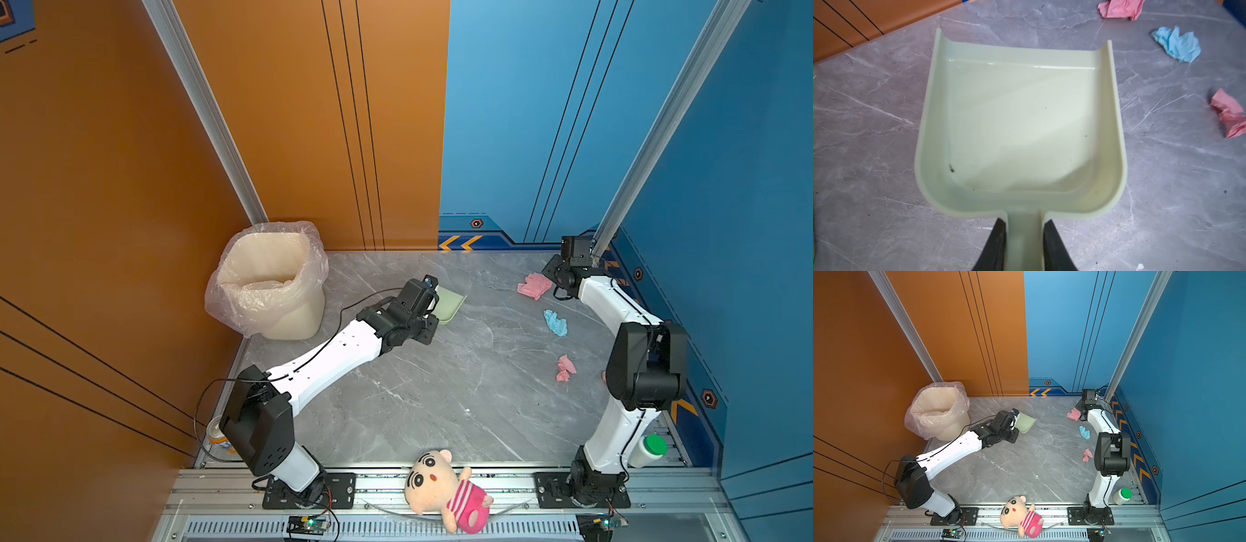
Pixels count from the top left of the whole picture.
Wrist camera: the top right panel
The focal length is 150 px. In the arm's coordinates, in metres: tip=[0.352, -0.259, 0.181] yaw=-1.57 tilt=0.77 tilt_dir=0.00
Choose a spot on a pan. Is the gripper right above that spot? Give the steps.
Pan: pixel (1018, 117)
Where the gripper would land: (1022, 220)
Offset right in the picture ≈ -0.003 m
Offset up in the picture ≈ 0.066 m
Picture right, in the arm's axes = (cos(yaw), sin(yaw)) = (cos(-1.57), sin(-1.57)) = (0.001, -1.000)
Picture up, in the arm's axes = (-sin(yaw), cos(yaw)) = (1.000, 0.001)
Move = offset right * picture right + offset up * picture up = -0.003 * (0.001, -1.000) + 0.066 * (1.000, 0.001) = (0.066, 0.003) m
Target = tip + move = (0.352, -0.259) + (0.066, 0.003) = (0.418, -0.256) m
Length of the move = sqrt(0.066^2 + 0.003^2) = 0.066 m
Lined up (within 0.02 m)? 0.066 >= 0.02, so no
